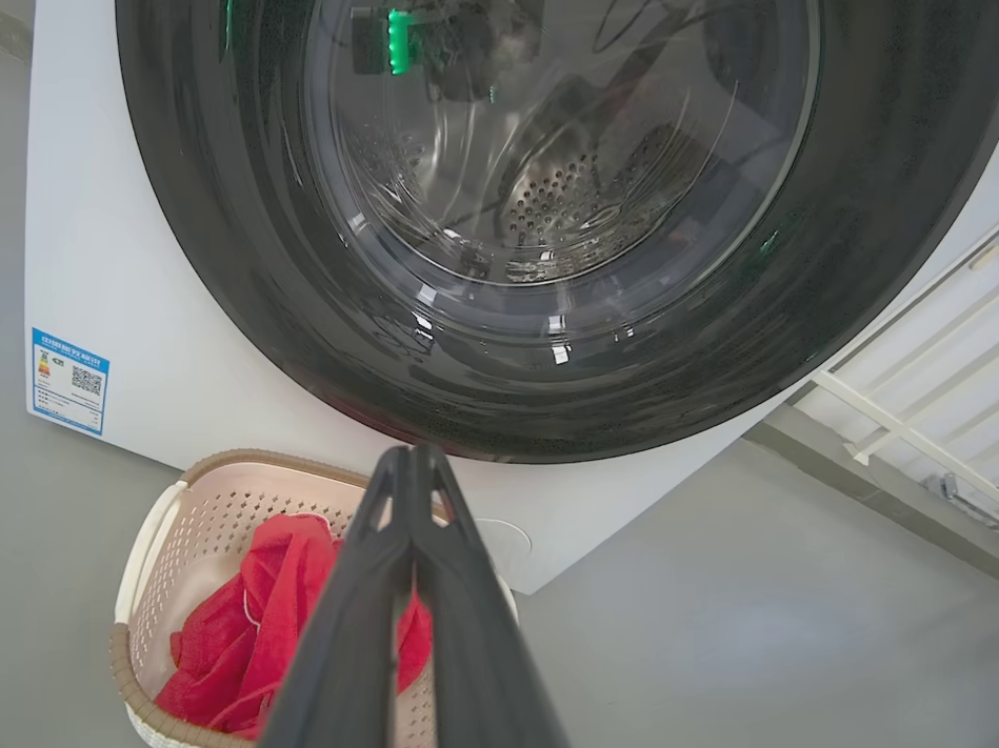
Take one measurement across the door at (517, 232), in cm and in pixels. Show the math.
Actual size ≈ 45.6 cm
Opposite edges: (173, 232), (946, 232)
Size in pixels = 946 − 173 = 773 px
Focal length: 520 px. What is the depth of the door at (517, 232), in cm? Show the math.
Depth = focal length × actual size ÷ size in pixels = 520 × 45.6 ÷ 773 = 30.7 cm
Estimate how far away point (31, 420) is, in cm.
48.8
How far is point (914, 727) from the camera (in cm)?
80.8
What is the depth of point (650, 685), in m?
0.628
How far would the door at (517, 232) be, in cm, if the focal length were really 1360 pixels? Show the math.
Depth = focal length × actual size ÷ size in pixels = 1360 × 45.6 ÷ 773 = 80.2 cm
